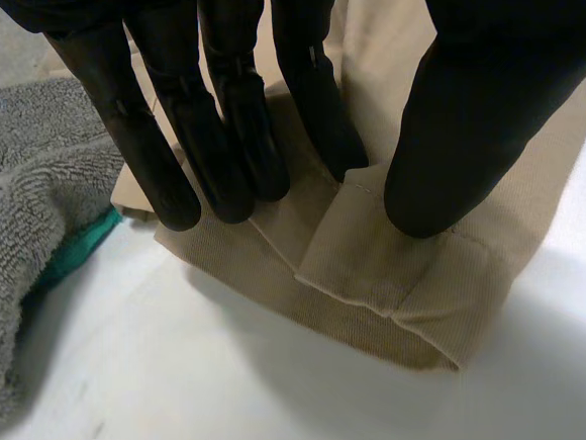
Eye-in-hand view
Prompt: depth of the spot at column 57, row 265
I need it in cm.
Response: 21.5

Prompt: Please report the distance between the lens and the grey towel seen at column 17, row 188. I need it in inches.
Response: 7.1

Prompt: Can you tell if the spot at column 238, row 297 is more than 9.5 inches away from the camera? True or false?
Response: False

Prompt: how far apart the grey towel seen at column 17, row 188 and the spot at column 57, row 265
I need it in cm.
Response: 5.3

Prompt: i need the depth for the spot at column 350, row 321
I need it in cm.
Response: 13.9

